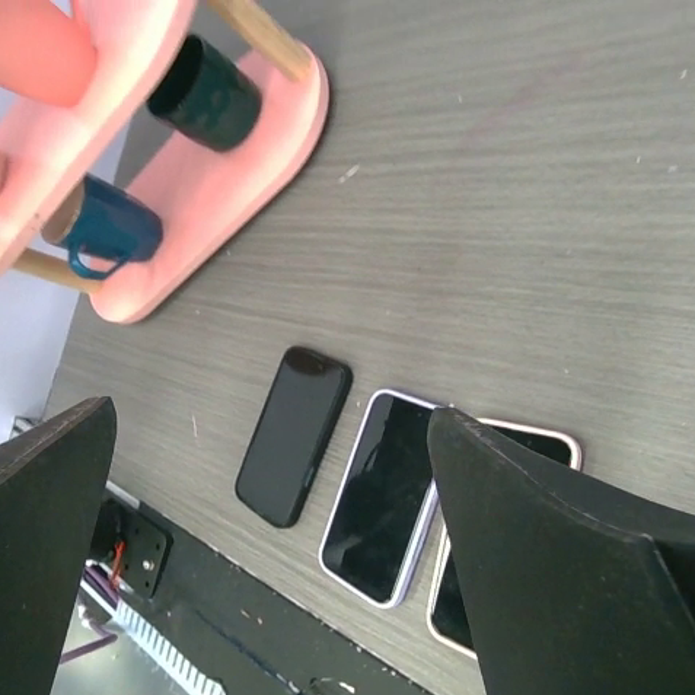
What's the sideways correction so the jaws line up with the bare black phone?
right by 1.6 centimeters
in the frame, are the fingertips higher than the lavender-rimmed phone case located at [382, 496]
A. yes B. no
A
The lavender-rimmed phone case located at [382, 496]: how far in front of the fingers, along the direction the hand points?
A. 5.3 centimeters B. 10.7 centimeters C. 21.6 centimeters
B
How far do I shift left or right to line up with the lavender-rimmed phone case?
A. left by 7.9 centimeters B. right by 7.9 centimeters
B
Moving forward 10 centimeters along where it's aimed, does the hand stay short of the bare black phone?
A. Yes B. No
A
